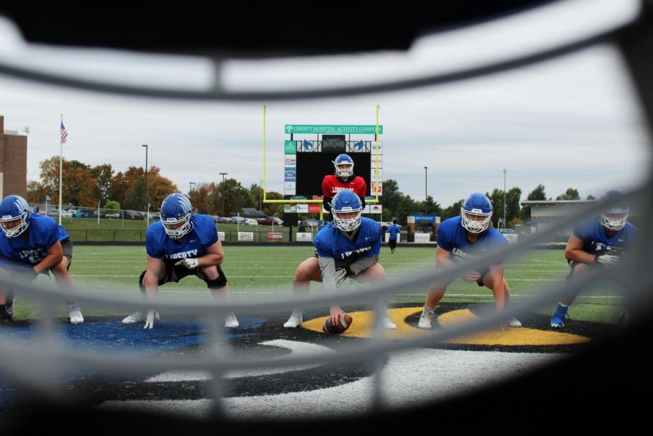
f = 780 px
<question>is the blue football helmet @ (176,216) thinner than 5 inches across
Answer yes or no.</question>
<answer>No.</answer>
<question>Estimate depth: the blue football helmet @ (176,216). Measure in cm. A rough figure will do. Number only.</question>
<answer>482</answer>
